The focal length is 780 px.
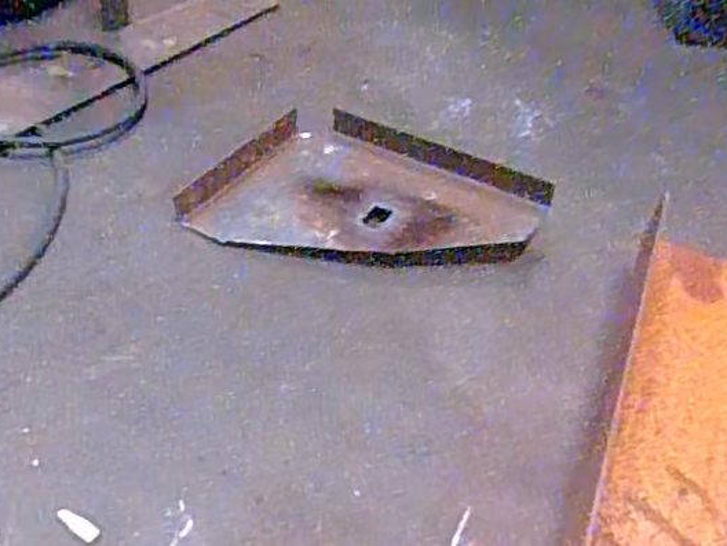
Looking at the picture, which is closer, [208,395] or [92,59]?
[208,395]

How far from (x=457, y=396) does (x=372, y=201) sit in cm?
24.8

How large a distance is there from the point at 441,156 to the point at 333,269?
19.7 centimetres

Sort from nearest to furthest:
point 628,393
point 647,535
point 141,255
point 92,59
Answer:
point 647,535, point 628,393, point 141,255, point 92,59

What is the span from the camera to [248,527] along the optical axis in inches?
24.18

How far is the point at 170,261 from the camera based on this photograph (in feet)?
2.607

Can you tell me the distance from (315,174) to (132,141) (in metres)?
0.224

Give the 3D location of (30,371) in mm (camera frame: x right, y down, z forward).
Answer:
(-303, 90, 696)

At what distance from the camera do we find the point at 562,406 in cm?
71.7

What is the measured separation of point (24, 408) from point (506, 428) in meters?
0.425

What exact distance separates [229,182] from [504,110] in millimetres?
423

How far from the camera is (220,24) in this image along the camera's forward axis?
1.113 meters

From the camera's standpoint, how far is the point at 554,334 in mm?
779

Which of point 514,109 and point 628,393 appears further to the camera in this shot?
point 514,109

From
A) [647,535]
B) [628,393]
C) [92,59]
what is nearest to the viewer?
[647,535]

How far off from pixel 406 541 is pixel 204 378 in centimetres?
23.3

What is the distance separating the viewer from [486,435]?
0.695m

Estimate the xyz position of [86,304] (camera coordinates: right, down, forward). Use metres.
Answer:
(-0.272, 0.030, 0.751)

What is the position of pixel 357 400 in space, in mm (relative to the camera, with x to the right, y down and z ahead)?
(-6, 117, 716)

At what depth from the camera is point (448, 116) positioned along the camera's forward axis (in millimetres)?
1066

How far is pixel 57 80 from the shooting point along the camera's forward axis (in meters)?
1.008

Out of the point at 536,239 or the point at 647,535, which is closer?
the point at 647,535

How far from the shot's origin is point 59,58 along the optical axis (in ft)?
3.361
